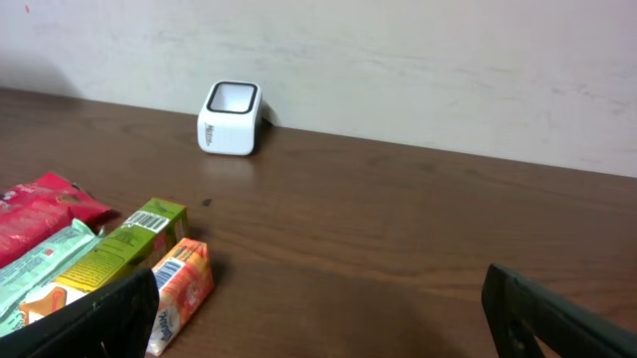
Suppose two copies of the orange carton at pixel 182,271 slid sideways at the same speed in opposite directions. Which way, left or right, is the one that exits the photo last going?
[A] right
[B] left
A
Would tapping the orange carton at pixel 182,271 from the left move it closer to the middle of the image?
[A] no
[B] yes
B
If someone said the camera shows the white scanner on the gripper's right, would you disagree or agree?
[A] disagree
[B] agree
A
